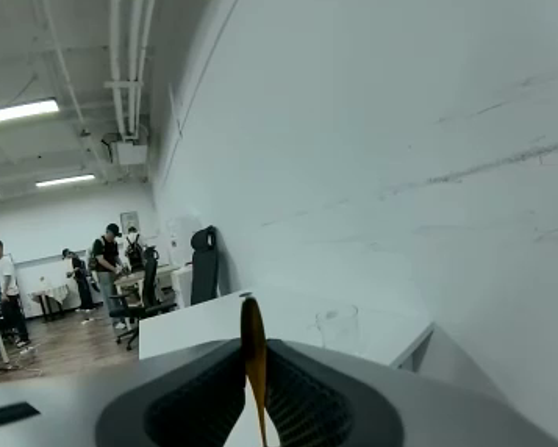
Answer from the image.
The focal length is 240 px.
Question: How far off is the spot at pixel (93, 336) from the spot at pixel (171, 177)?
A: 1.49 meters
B: 2.78 meters
Answer: B

Question: How far off is the spot at pixel (418, 368) from the spot at pixel (110, 124)?
A: 8.23 meters
B: 4.94 meters
Answer: B

Question: How far off is the spot at pixel (174, 55) from the spot at pixel (108, 67)?
A: 2.73 meters
B: 1.46 meters
C: 5.10 meters
Answer: B

Question: When you look at this photo, can you tell me which of the two, the spot at pixel (171, 177) or the spot at pixel (174, 55), is positioned farther away from the camera that took it?
A: the spot at pixel (174, 55)
B: the spot at pixel (171, 177)
Answer: B

Question: Is it the spot at pixel (93, 336) or the spot at pixel (418, 368) that's farther from the camera?
A: the spot at pixel (418, 368)
B: the spot at pixel (93, 336)
Answer: B

Question: Is the spot at pixel (330, 289) nearer to the camera than the spot at pixel (108, 67), or the other way round?
A: the spot at pixel (108, 67)
B: the spot at pixel (330, 289)
Answer: B

Question: depth of the spot at pixel (110, 124)
A: 3.44 meters
B: 1.70 meters
Answer: A

